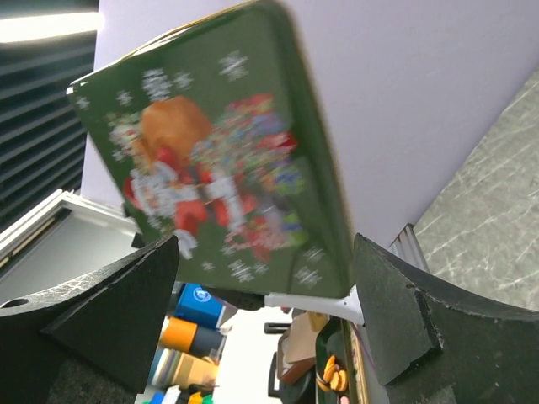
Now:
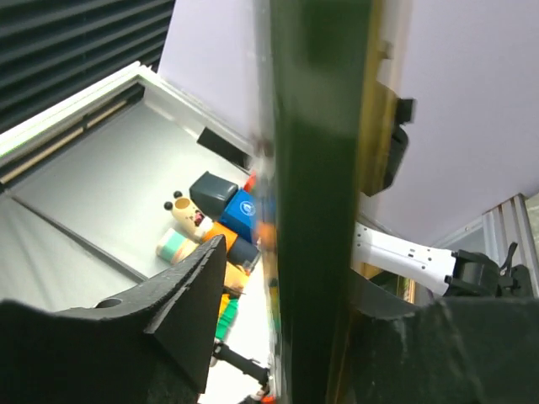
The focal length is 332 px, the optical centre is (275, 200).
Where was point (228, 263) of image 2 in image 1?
[193, 358]
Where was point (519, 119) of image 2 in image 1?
[382, 169]
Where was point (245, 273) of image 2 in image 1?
[213, 363]
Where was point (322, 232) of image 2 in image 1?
moved
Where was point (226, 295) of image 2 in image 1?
[198, 394]
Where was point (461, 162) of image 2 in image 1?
[356, 209]
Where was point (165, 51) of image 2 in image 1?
[84, 176]
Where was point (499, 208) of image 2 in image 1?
[398, 238]
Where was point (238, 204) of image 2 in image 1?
[191, 292]
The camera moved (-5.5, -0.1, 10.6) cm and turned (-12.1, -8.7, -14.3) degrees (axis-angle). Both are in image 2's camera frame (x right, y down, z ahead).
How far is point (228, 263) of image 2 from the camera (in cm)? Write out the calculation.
Match in image 1: (193, 358)
Lens distortion: small
Without the rotation = (193, 358) rotated by (12.1, 8.7, 14.3) degrees = (224, 260)
Parallax in x = 224 - 228 = -4 px, too small to triangulate
Depth by eye ≈ 268.3 cm
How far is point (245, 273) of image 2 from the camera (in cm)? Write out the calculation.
Match in image 1: (213, 363)
Lens distortion: small
Without the rotation = (213, 363) rotated by (12.1, 8.7, 14.3) degrees = (240, 269)
Parallax in x = 240 - 245 = -5 px, too small to triangulate
Depth by eye ≈ 270.3 cm
